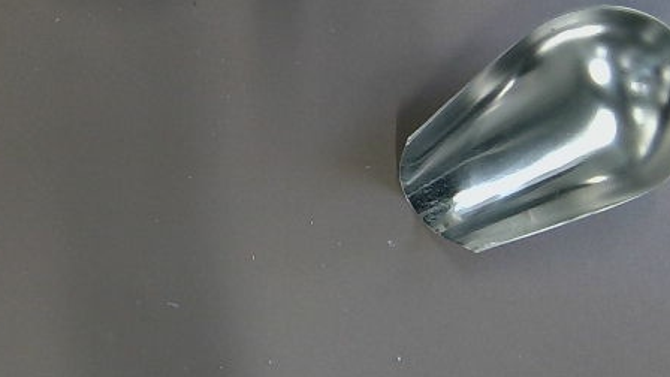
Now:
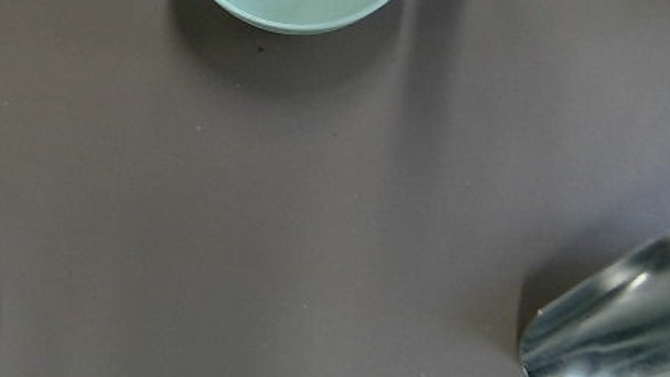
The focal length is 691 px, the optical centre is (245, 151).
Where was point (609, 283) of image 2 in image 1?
[477, 94]
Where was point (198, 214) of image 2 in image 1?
[70, 104]
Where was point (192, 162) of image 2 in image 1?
[55, 54]
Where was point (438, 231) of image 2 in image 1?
[309, 80]
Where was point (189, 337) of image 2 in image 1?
[81, 225]
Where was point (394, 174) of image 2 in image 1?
[257, 32]
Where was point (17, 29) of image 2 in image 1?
out of view
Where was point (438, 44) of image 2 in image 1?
out of view
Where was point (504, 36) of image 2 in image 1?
out of view
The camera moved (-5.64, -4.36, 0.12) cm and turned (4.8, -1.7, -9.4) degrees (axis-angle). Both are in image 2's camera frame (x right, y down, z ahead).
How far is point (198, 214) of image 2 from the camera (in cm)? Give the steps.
Same point in image 1: (70, 104)
Lens distortion: small
Corrected for the turn = (70, 104) rotated by (-4.8, 1.7, 9.4) degrees = (97, 136)
Parallax in x = 97 - 198 = -101 px
Pixels from centre = 97 - 245 = -148 px
Depth = (focal length * move right - pixels from centre * move ahead) / parallax = (691 * (-5.64) - (-148) * 0.12) / (-101) = (-3897.24 - (-17.76)) / (-101) = -3879.48 / (-101) = 38.4 cm
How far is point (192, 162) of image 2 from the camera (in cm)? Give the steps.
Same point in image 1: (55, 54)
Lens distortion: small
Corrected for the turn = (55, 54) rotated by (-4.8, 1.7, 9.4) degrees = (92, 85)
Parallax in x = 92 - 192 = -100 px
Pixels from centre = 92 - 245 = -153 px
Depth = (focal length * move right - pixels from centre * move ahead) / parallax = (691 * (-5.64) - (-153) * 0.12) / (-100) = (-3897.24 - (-18.36)) / (-100) = -3878.88 / (-100) = 38.8 cm
